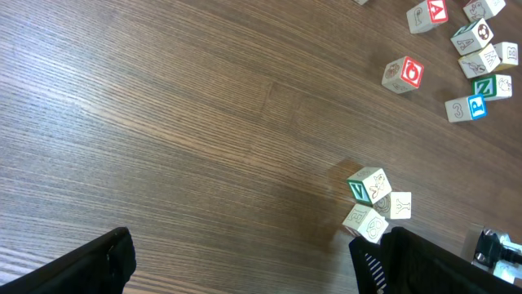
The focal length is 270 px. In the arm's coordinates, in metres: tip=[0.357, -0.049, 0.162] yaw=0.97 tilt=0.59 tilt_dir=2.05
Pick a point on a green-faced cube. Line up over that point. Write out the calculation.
Green-faced cube: pixel (369, 183)
Going straight down, the gripper lands at: (207, 191)
Gap right in the picture ≈ 0.167 m
Gap up in the picture ≈ 0.007 m
Picture right, in the arm's axes = (cos(yaw), sin(yaw)) = (cos(0.97), sin(0.97)) = (0.565, 0.825)
Picture up, in the arm's axes = (-sin(yaw), cos(yaw)) = (-0.825, 0.565)
Move = gap right × picture right + gap up × picture up = 0.167 × (0.565, 0.825) + 0.007 × (-0.825, 0.565) = (0.089, 0.142) m
Target = tip + move = (0.357, -0.049) + (0.089, 0.142) = (0.446, 0.093) m
Distance to move = √(0.089² + 0.142²) = 0.168 m
Lined up before moving (within 0.02 m)? 0.168 ≥ 0.02, so no
